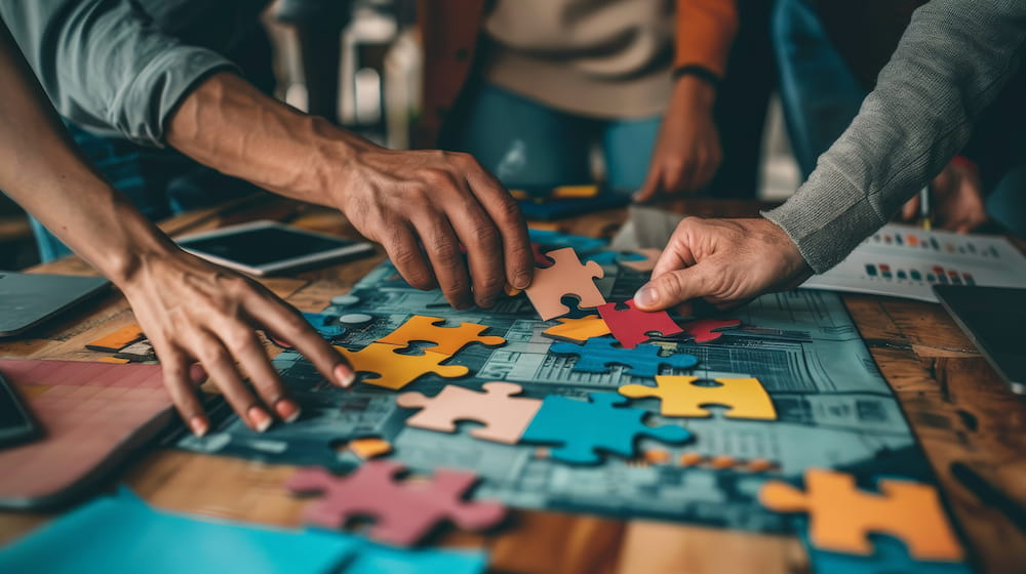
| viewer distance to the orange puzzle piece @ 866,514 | 411 millimetres |
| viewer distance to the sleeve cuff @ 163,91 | 728 millimetres |
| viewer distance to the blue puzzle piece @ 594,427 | 485 millimetres |
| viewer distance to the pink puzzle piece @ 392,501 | 422 millimetres |
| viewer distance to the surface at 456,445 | 477 millimetres |
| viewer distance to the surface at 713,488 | 436 millimetres |
